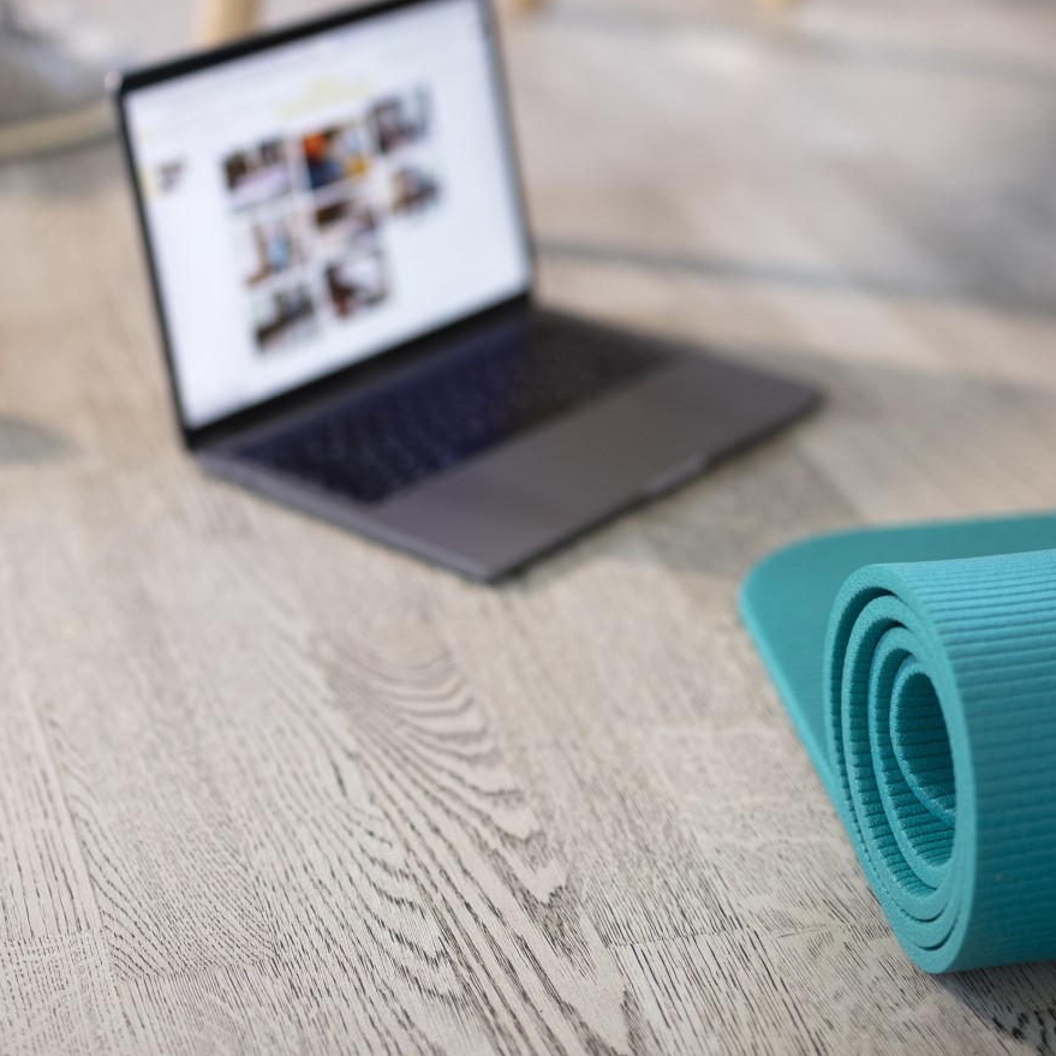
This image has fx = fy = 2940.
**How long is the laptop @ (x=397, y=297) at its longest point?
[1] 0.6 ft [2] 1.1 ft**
2

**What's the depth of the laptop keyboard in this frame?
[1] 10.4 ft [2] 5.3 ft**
2

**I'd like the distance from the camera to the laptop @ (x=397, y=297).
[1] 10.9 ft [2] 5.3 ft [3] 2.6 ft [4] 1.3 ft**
2

